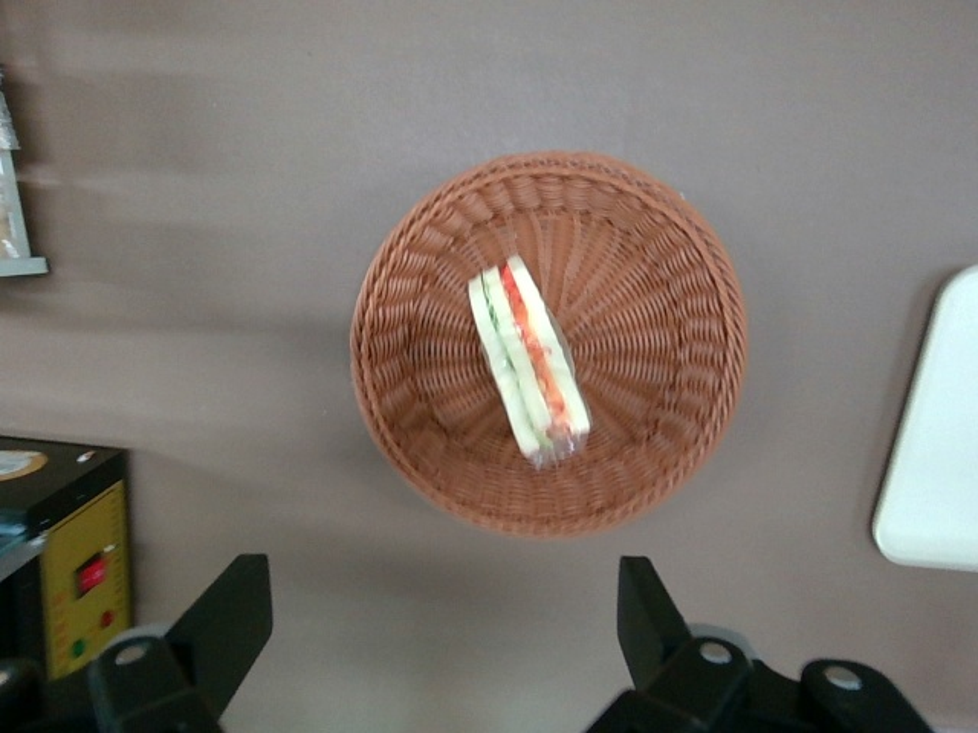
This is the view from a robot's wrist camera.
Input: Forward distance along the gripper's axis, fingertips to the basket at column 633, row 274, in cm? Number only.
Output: 31.5
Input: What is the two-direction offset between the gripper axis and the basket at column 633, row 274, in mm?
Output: right: 123, up: 80
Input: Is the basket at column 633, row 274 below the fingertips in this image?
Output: no
